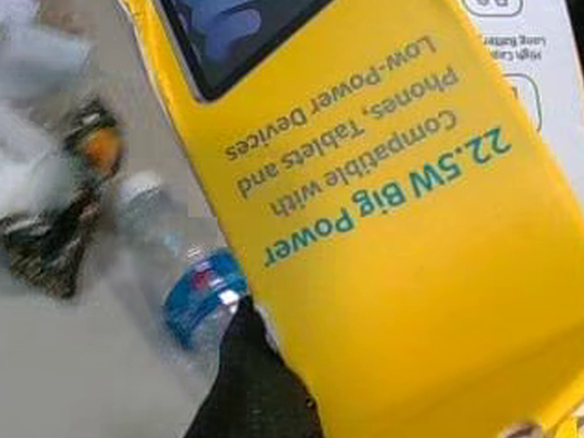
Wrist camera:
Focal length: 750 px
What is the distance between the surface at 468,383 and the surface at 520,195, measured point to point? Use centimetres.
2.2 centimetres

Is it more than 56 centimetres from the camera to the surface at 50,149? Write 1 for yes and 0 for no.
0

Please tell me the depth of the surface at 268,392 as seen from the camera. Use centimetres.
7.6 centimetres

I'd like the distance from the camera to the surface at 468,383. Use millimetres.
76 millimetres

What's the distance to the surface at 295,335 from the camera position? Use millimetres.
81 millimetres

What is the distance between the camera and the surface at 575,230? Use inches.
3.2 inches

